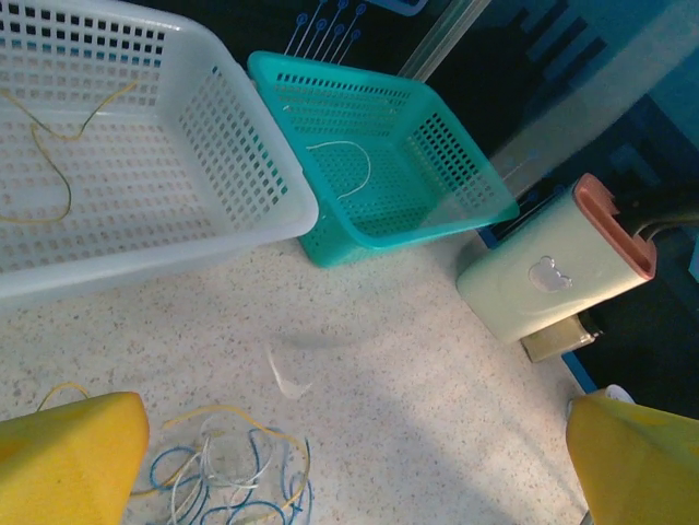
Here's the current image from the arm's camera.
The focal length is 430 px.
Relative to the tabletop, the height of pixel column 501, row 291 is 5.5 centimeters.
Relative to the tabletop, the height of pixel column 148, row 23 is 10.0 centimeters.
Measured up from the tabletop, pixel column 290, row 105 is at 5.3 centimeters.
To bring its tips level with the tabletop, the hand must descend 26.7 centimeters.
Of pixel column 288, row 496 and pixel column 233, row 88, pixel column 288, row 496 is lower.
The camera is 34.7 centimeters above the tabletop.
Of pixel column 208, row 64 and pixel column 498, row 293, pixel column 498, row 293 is lower.
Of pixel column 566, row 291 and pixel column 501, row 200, pixel column 501, row 200 is lower.
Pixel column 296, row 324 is 0.0 centimeters above the tabletop.
